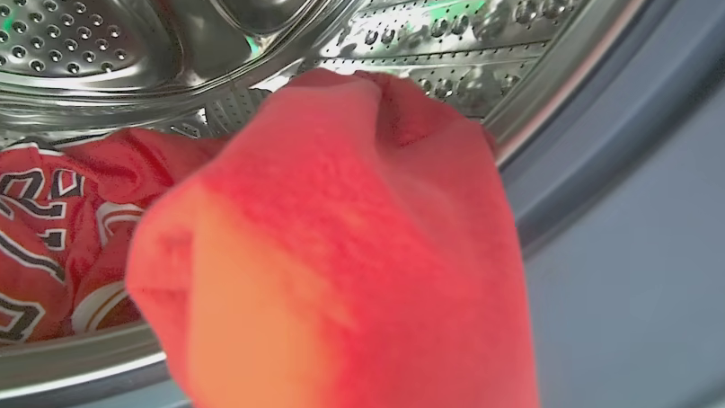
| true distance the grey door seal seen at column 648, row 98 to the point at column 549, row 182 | 3.8 centimeters. |
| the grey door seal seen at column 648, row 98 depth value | 13.0 centimeters. |
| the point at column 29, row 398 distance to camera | 13.9 centimeters. |
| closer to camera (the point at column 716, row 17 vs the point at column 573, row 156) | The point at column 716, row 17. |
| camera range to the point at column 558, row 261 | 14.4 centimeters. |
